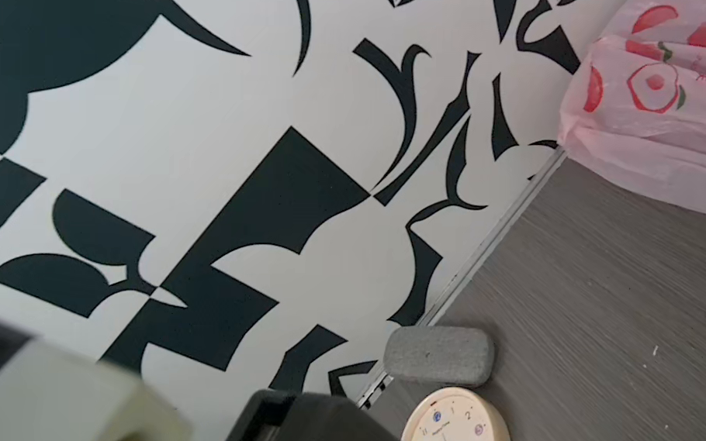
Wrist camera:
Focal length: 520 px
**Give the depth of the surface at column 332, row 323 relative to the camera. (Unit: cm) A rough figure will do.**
About 70 centimetres.

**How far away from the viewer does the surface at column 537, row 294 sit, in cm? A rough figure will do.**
It's 59 centimetres away.

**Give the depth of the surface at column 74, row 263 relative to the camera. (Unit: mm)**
542 millimetres.

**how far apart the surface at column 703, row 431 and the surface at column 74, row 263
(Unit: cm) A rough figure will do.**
~58 centimetres

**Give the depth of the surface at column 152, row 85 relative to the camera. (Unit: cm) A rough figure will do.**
Roughly 50 centimetres.

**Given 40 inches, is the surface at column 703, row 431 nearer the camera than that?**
yes

